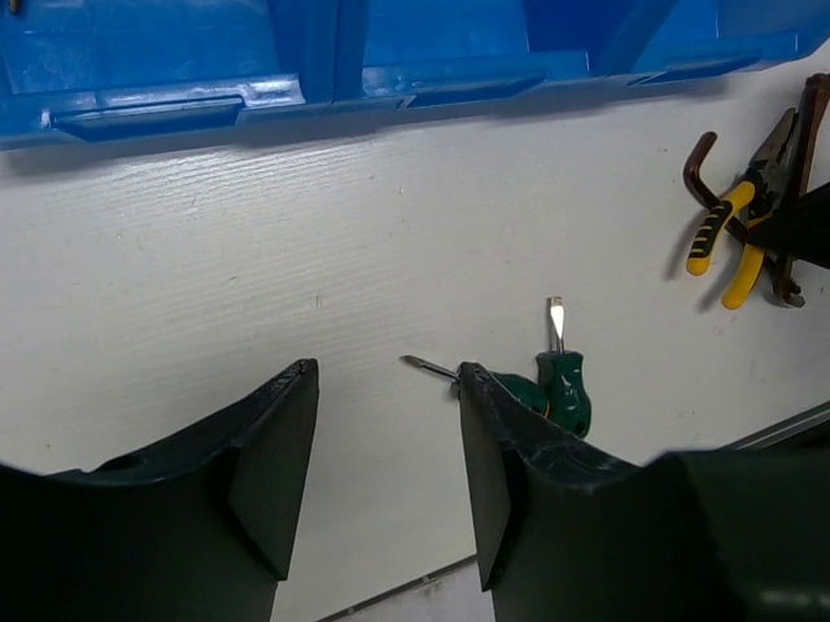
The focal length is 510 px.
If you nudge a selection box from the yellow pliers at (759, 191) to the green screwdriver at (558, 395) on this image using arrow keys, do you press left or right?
left
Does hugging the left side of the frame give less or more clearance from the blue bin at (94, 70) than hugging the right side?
less
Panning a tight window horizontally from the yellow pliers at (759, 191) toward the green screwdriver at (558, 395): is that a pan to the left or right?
left
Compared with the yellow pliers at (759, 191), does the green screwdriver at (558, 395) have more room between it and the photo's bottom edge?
no
